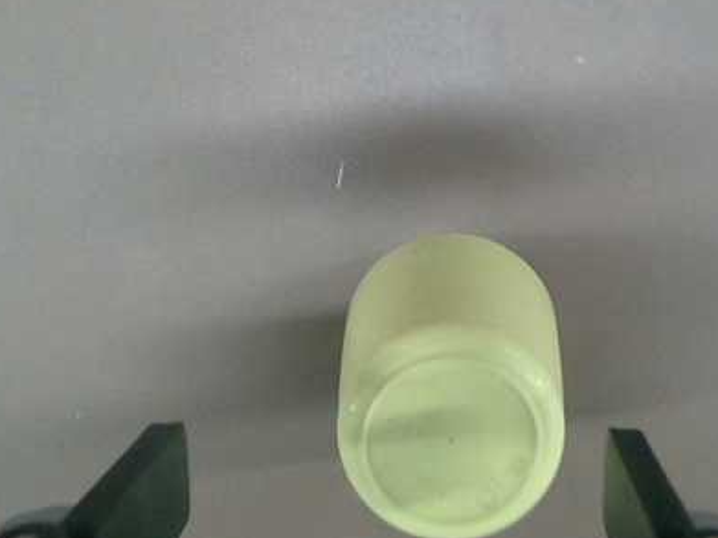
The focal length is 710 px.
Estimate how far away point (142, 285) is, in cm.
25.3
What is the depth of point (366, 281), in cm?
22.4
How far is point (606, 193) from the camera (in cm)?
25.1
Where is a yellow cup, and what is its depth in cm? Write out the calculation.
Position in the image: (452, 399)
Edges: (340, 388), (560, 388)
Size in pixels = 560 - 340 = 220 px
Actual size ≈ 5.4 cm
Depth = focal length × actual size / size in pixels = 710 × 5.4 / 220 = 17.4 cm
